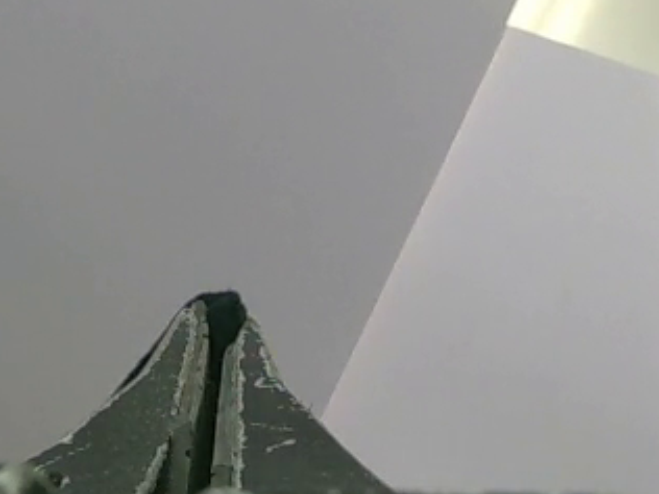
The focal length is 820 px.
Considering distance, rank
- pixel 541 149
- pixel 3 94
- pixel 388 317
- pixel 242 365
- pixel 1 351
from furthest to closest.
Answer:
pixel 388 317 > pixel 541 149 > pixel 1 351 > pixel 3 94 > pixel 242 365

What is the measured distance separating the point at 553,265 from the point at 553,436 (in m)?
0.21

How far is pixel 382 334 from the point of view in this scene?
122.1 cm

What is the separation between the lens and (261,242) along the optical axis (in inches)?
41.33

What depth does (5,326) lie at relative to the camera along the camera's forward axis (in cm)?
87.1

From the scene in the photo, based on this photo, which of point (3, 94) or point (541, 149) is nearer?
point (3, 94)

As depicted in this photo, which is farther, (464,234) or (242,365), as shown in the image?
(464,234)

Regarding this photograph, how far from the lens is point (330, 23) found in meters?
0.97

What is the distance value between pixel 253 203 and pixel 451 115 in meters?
0.33

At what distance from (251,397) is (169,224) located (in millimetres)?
868

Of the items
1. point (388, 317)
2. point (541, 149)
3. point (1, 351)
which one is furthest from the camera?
point (388, 317)

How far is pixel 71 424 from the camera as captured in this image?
98.7 centimetres

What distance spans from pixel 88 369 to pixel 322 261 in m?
0.35

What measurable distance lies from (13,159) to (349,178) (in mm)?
453

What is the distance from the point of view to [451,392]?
1.12m

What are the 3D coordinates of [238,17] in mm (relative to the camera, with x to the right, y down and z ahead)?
(-100, -252, 889)

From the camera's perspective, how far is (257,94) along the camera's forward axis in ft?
3.11

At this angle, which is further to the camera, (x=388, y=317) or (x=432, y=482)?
(x=388, y=317)

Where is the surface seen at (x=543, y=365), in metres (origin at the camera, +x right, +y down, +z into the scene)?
(0.262, 0.147, 1.037)

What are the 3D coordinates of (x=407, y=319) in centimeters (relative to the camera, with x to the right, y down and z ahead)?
(11.0, 10.5, 119.4)

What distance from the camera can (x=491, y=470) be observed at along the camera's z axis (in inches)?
41.78

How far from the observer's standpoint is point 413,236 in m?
1.21

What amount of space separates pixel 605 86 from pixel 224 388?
3.397 feet
